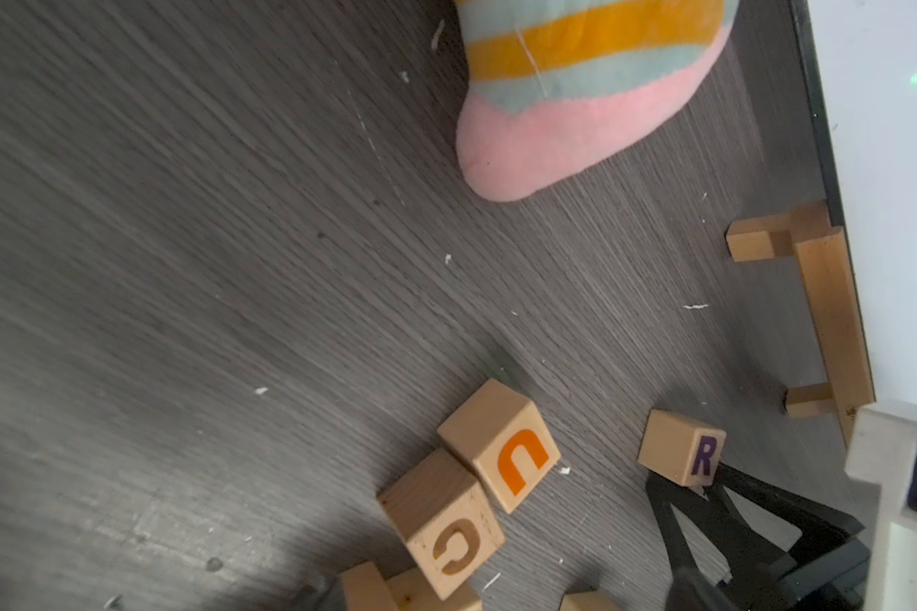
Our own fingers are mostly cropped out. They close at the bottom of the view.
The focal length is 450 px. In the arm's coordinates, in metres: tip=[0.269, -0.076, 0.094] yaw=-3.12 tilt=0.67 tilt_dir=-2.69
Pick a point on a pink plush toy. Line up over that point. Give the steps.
Pink plush toy: at (596, 33)
Going straight down, the gripper lands at: (362, 456)
Error right in the image: about 0.037 m
Error up in the image: about 0.112 m
Image right, in the arm's axes = (cos(yaw), sin(yaw)) = (cos(-3.12), sin(-3.12)) = (-1.000, -0.022)
Image up, in the arm's axes = (-sin(yaw), cos(yaw)) = (0.022, -1.000)
Move = error right * image right + error up * image up = 0.037 * (-1.000, -0.022) + 0.112 * (0.022, -1.000) = (-0.035, -0.113) m
Goal = tip + move = (0.269, -0.076) + (-0.035, -0.113) = (0.234, -0.189) m
Length of the move = sqrt((-0.035)^2 + (-0.113)^2) = 0.118 m
Lined up to begin with (within 0.02 m)? 0.118 >= 0.02, so no
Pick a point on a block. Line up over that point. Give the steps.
Block: at (496, 434)
Going straight down, the gripper lands at: (362, 456)
Error right in the image: about 0.037 m
Error up in the image: about 0.009 m
Image right, in the arm's axes = (cos(yaw), sin(yaw)) = (cos(-3.12), sin(-3.12)) = (-1.000, -0.022)
Image up, in the arm's axes = (-sin(yaw), cos(yaw)) = (0.022, -1.000)
Move = error right * image right + error up * image up = 0.037 * (-1.000, -0.022) + 0.009 * (0.022, -1.000) = (-0.037, -0.010) m
Goal = tip + move = (0.269, -0.076) + (-0.037, -0.010) = (0.232, -0.086) m
Length of the move = sqrt((-0.037)^2 + (-0.010)^2) = 0.038 m
Lined up to begin with (within 0.02 m)? 0.038 >= 0.02, so no
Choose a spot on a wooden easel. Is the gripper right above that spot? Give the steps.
Wooden easel: at (799, 234)
Going straight down, the gripper lands at: (362, 456)
Error right in the image: about 0.203 m
Error up in the image: about 0.072 m
Image right, in the arm's axes = (cos(yaw), sin(yaw)) = (cos(-3.12), sin(-3.12)) = (-1.000, -0.022)
Image up, in the arm's axes = (-sin(yaw), cos(yaw)) = (0.022, -1.000)
Move = error right * image right + error up * image up = 0.203 * (-1.000, -0.022) + 0.072 * (0.022, -1.000) = (-0.201, -0.076) m
Goal = tip + move = (0.269, -0.076) + (-0.201, -0.076) = (0.068, -0.152) m
Length of the move = sqrt((-0.201)^2 + (-0.076)^2) = 0.215 m
Lined up (within 0.02 m)? 0.215 >= 0.02, so no
